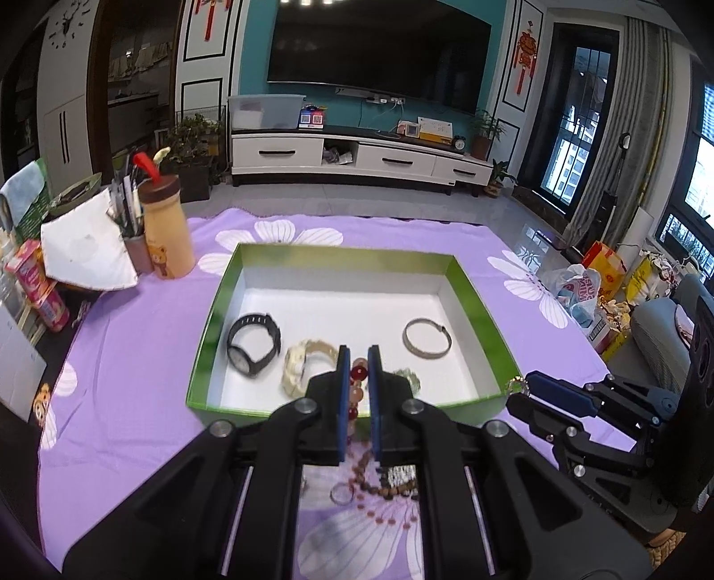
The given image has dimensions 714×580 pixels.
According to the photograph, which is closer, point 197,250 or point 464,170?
point 197,250

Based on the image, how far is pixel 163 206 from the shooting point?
276 millimetres

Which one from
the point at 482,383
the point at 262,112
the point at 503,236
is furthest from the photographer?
the point at 503,236

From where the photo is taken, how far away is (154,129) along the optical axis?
7.876 ft

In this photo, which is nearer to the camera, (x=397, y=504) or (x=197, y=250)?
(x=397, y=504)

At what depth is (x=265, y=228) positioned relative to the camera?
0.467 metres

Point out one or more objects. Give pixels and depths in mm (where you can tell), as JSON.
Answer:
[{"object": "green box", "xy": [214, 312], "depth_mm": 222}, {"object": "silver ring", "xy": [342, 494]}, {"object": "yellow bottle", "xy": [168, 223], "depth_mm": 292}, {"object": "brown bead string", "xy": [384, 484]}, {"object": "cream watch", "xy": [299, 366], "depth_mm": 226}, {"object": "purple flowered cloth", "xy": [134, 379], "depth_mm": 208}]

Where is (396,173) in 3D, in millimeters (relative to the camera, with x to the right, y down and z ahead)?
(281, -793, 1858)

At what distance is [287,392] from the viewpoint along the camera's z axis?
236mm

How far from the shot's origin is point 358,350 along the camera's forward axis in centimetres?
29.6

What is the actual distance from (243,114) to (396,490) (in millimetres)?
1848

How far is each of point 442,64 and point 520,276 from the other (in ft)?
6.641

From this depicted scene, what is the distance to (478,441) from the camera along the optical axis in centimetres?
6.5

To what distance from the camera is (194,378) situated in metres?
0.167

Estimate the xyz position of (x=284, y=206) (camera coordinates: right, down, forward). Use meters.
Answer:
(-0.419, -0.443, 1.511)

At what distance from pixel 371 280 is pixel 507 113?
2603mm

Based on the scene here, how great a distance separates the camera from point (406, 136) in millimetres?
1872

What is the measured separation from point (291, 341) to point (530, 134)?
301.3 centimetres
